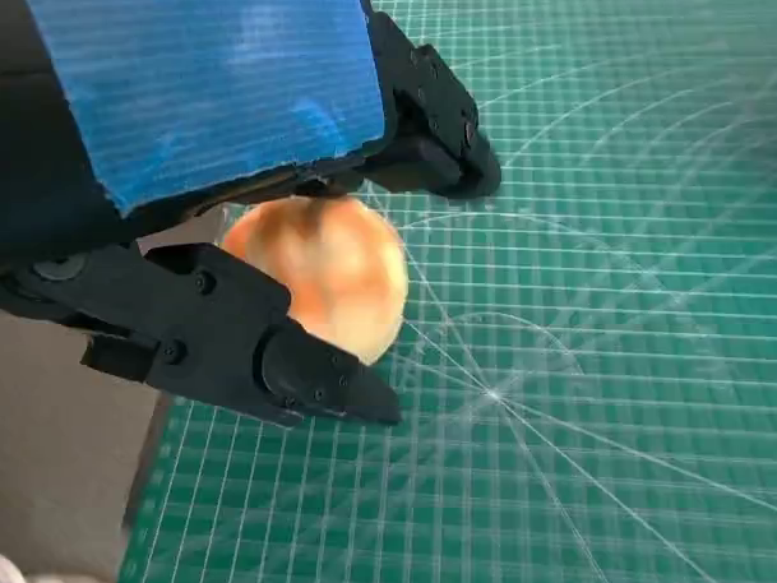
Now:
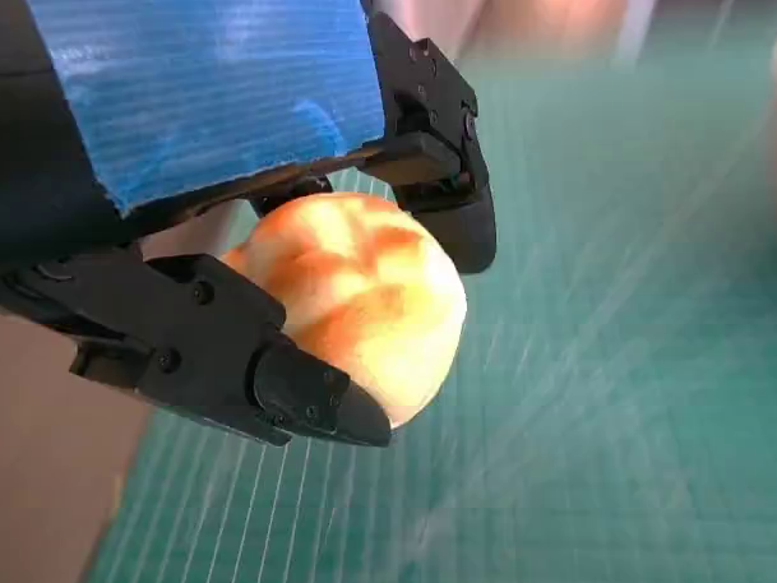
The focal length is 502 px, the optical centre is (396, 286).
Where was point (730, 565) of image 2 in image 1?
out of view
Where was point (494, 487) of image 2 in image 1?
[600, 313]
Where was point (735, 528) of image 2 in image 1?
out of view
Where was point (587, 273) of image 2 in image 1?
[692, 110]
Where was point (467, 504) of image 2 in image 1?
[573, 327]
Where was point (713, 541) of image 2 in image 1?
out of view
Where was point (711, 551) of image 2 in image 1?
out of view
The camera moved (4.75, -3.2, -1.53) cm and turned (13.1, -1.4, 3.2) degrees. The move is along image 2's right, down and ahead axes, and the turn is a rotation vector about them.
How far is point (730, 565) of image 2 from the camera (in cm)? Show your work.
Same point in image 1: out of view, so can't triangulate
Estimated depth ≈ 17.7 cm
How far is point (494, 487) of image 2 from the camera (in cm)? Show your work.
Same point in image 1: (600, 313)
Lens distortion: small
With the camera's turn undone = (600, 313) rotated by (-13.1, 1.4, -3.2) degrees = (627, 420)
Disparity in x = 627 − 494 = 133 px
Pixels from centre = 627 − 396 = 231 px
Depth = (focal length × move right − pixels from centre × move ahead) ÷ disparity = (502 × 4.75 − 231 × (-1.53)) ÷ 133 = (2384.5 − (-353.43)) ÷ 133 = 2737.93 ÷ 133 = 20.6 cm
